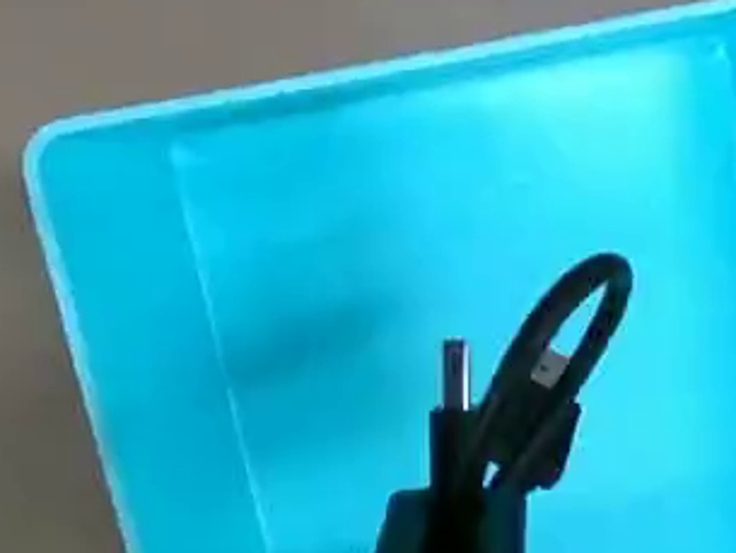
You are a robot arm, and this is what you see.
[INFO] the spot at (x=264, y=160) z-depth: 365 mm
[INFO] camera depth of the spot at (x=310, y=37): 353 mm
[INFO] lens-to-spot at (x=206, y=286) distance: 378 mm
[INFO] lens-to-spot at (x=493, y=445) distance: 164 mm
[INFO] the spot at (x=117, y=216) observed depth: 314 mm
